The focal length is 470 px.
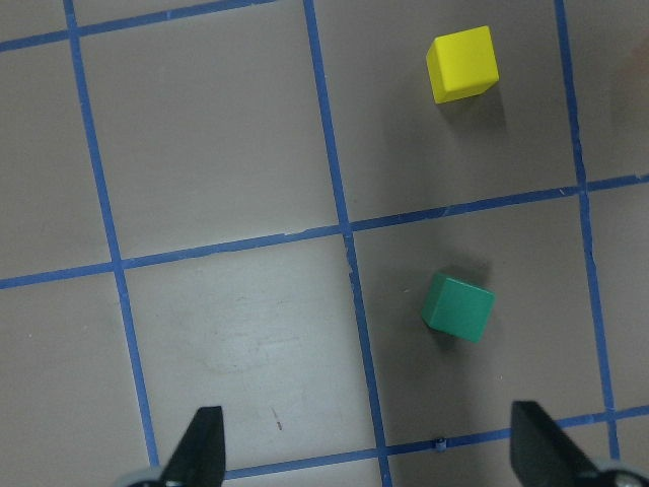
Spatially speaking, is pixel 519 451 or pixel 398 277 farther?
pixel 398 277

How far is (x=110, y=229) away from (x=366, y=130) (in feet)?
0.92

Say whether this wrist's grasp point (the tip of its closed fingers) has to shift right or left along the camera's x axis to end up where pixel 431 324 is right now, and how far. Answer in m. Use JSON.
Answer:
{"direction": "right", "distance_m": 0.084}

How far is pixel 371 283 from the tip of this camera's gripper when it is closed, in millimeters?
324

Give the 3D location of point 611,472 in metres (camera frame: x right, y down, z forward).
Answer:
(0.064, 0.051, 0.105)

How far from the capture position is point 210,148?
1.562ft

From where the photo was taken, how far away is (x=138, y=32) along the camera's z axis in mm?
470

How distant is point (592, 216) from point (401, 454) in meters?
0.31

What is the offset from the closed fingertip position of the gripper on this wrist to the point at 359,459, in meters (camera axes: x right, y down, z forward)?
(0.021, 0.167, 0.334)

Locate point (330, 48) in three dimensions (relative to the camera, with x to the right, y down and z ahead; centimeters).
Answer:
(0.3, -19.6, 46.8)

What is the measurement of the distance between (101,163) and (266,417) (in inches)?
12.25

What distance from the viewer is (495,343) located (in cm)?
48.3

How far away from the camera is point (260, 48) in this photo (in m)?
0.47

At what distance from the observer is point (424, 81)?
0.47 metres

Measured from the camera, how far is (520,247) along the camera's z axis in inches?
18.78

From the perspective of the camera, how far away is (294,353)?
488mm

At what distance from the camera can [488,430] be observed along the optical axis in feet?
1.61

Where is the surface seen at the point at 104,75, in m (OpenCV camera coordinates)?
(-0.224, -0.171, 0.473)

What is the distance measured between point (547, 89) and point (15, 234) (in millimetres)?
559

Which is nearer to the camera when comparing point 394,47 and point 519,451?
point 519,451

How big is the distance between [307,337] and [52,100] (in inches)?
13.93

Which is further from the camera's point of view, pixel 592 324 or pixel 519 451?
pixel 592 324

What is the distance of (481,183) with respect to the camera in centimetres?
47.4

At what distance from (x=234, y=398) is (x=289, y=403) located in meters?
0.06

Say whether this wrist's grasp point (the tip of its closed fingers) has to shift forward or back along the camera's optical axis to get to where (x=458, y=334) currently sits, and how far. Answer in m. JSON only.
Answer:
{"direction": "forward", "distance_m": 0.273}
